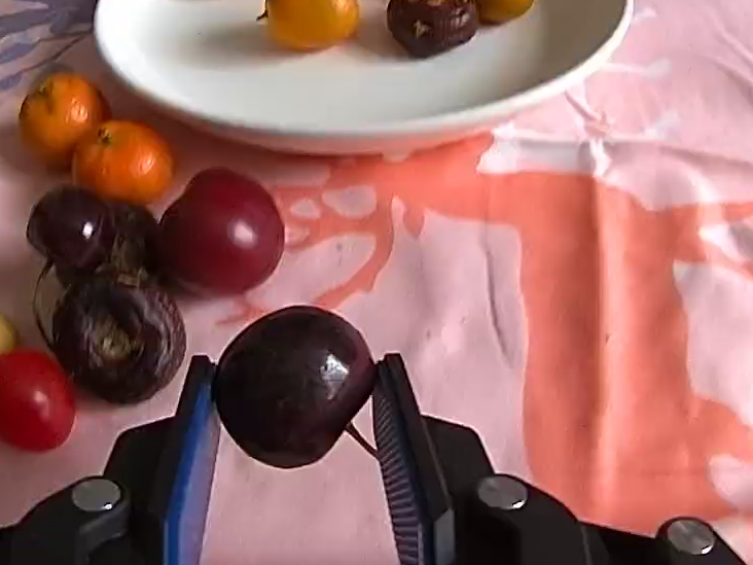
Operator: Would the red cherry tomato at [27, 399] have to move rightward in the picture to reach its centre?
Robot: yes
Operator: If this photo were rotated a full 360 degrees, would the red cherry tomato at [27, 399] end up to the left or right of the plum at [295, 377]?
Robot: left
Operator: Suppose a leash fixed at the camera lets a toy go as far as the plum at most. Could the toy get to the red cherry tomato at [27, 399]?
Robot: no
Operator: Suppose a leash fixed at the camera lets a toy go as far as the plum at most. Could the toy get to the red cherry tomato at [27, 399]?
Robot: no
